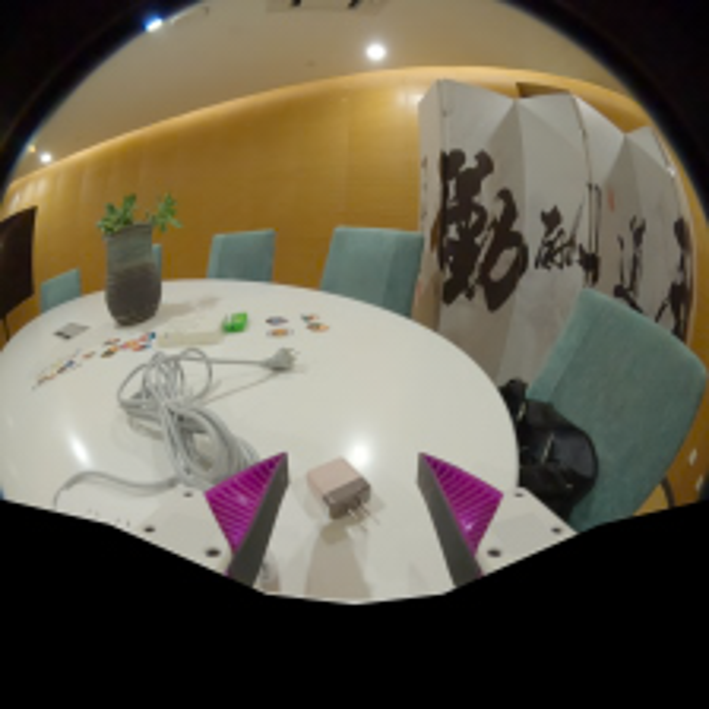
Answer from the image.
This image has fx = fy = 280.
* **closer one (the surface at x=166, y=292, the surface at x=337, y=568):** The surface at x=337, y=568.
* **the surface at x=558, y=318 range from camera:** 37.5 inches.
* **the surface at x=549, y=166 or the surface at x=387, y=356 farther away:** The surface at x=549, y=166.
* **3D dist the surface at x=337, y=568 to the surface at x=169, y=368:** 12.1 inches.
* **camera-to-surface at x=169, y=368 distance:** 12.0 inches.
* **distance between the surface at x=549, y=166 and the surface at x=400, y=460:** 51.8 inches.
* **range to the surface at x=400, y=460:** 10.6 inches.
